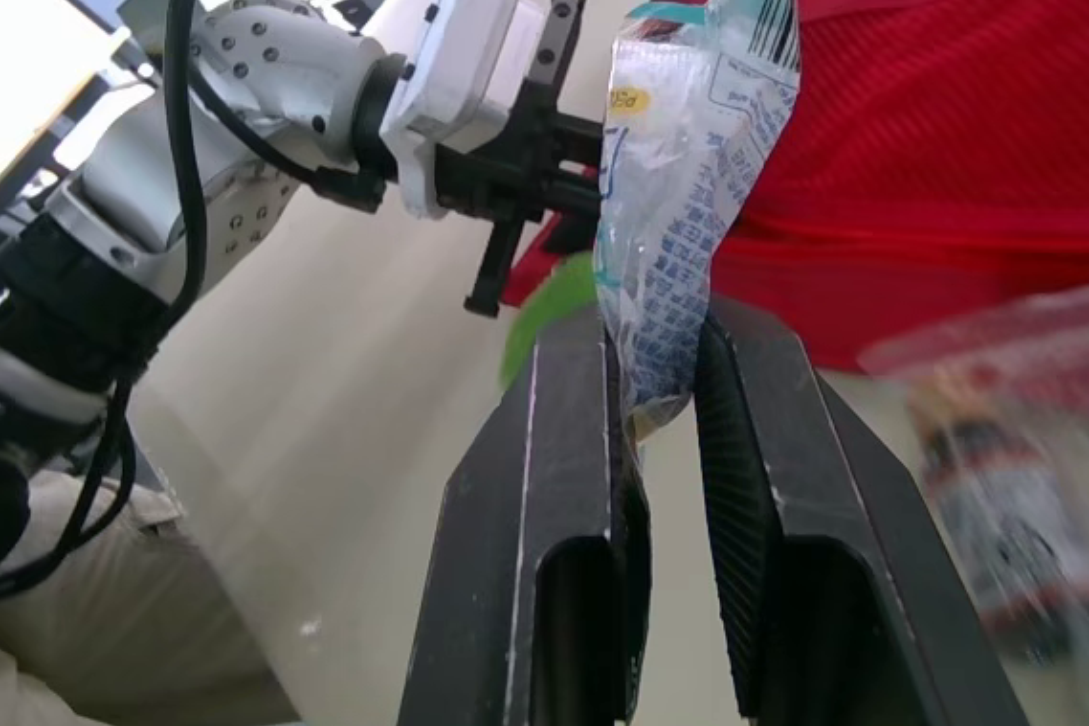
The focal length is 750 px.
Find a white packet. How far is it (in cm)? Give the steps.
Location: (705, 81)
Opposite edges: (610, 96), (767, 152)
Span in the image = sqrt((767 - 610)**2 + (152 - 96)**2) = 167 px
Actual span ~ 1.8 cm
Depth = focal length * actual span / span in the image = 750 * 1.8 / 167 = 8.1 cm
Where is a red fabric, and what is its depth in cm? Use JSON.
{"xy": [977, 154], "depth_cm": 21.1}
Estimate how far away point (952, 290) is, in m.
0.193
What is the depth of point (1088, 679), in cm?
13.8
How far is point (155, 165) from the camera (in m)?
0.277
